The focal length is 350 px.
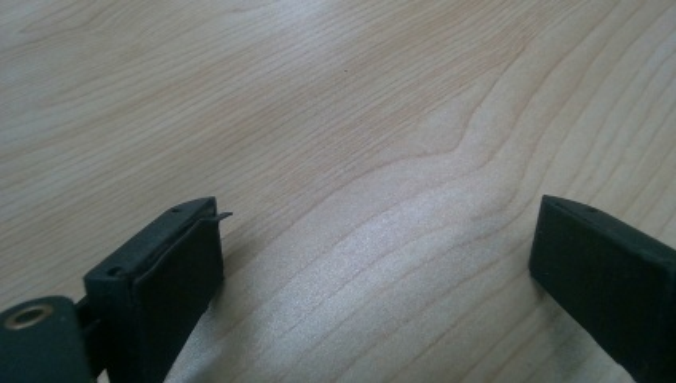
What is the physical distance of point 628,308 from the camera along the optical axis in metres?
0.062

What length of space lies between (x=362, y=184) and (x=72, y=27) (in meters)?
0.144

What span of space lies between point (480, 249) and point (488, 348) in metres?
0.026

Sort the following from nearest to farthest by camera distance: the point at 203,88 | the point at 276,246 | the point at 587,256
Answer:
the point at 587,256, the point at 276,246, the point at 203,88

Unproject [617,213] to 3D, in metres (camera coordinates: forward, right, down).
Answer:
(0.104, 0.085, 0.007)

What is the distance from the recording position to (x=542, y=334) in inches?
3.53

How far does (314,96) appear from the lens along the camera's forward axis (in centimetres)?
12.7

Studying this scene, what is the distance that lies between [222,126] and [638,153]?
0.141 metres

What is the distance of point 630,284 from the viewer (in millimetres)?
61

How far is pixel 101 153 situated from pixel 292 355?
0.307ft

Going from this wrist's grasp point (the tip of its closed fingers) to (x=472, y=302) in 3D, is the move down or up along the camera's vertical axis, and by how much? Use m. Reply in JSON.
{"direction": "down", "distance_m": 0.024}

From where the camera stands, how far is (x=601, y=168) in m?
0.111

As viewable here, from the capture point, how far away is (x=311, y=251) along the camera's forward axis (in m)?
0.101

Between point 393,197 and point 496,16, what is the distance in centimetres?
9.7

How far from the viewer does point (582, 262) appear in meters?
0.071

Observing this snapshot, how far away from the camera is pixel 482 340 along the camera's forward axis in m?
0.089

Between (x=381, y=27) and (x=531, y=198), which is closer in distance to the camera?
(x=531, y=198)

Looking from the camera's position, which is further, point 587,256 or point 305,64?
point 305,64

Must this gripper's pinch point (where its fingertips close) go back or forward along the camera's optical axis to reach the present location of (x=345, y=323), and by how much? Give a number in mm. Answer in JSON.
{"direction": "back", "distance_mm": 20}

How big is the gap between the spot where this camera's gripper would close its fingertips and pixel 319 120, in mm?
37

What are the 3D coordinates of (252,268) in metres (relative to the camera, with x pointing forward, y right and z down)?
(0.099, -0.024, 0.022)

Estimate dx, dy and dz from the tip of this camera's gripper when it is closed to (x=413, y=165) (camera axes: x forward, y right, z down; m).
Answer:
(0.000, 0.014, -0.015)

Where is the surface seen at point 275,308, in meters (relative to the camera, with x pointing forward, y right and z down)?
(0.094, -0.017, 0.032)

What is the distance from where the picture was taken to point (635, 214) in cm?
10.4

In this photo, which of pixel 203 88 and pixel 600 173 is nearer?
pixel 600 173

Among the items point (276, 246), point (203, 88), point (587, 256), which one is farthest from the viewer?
point (203, 88)

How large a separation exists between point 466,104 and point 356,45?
0.163 feet
